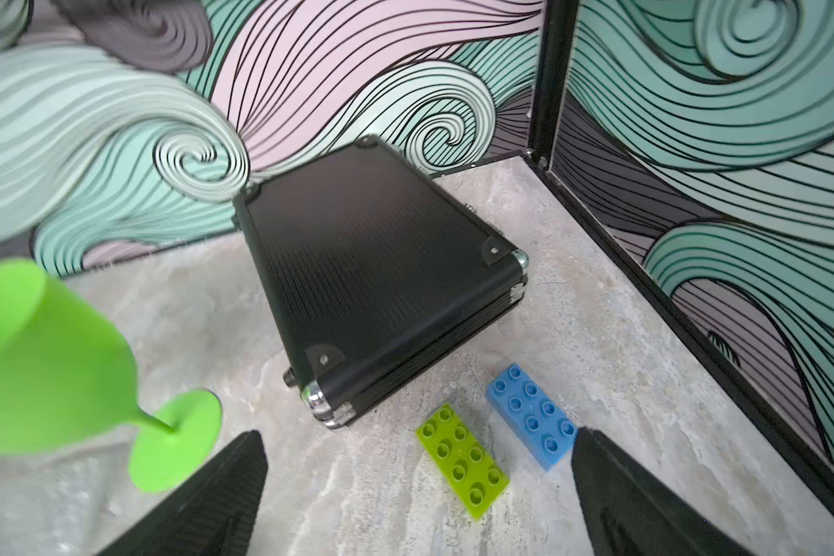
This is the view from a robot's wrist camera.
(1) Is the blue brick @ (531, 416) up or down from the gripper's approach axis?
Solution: down
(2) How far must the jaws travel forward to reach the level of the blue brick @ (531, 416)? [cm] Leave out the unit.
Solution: 10.4
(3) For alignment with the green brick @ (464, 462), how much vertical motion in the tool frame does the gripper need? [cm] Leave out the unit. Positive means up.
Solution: -12.4
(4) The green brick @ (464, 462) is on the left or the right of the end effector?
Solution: right
